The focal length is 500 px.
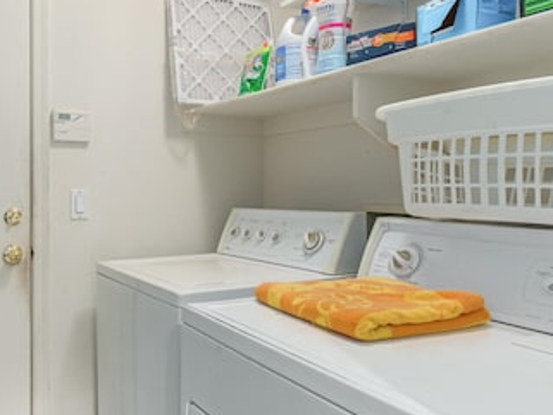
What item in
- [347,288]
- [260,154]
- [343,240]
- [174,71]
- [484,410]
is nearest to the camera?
[484,410]

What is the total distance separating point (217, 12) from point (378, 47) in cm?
102

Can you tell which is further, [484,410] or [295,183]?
[295,183]

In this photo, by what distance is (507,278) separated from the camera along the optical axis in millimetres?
1156

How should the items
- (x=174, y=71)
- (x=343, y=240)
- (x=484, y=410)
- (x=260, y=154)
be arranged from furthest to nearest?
(x=260, y=154) > (x=174, y=71) > (x=343, y=240) > (x=484, y=410)

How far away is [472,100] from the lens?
1.14 metres

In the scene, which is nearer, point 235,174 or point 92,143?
point 92,143

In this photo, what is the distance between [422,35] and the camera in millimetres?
1323

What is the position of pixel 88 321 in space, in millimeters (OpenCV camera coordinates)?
(-759, 463, 1911)

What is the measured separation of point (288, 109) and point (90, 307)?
3.82 ft

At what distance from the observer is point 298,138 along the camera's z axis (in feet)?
7.30

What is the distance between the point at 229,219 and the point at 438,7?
1.19 meters

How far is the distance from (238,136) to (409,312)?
1515 mm

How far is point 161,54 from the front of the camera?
2.08 meters

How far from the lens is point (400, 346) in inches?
37.5

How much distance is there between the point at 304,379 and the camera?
0.84 metres

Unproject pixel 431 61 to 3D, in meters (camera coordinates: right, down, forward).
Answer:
(0.38, -0.38, 1.39)

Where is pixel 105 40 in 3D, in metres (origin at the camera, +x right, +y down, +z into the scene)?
(-0.70, -0.69, 1.93)

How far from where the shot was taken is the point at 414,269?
1329 mm

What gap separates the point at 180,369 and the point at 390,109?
84cm

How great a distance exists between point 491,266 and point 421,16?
24.7 inches

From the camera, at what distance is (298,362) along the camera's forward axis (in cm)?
86
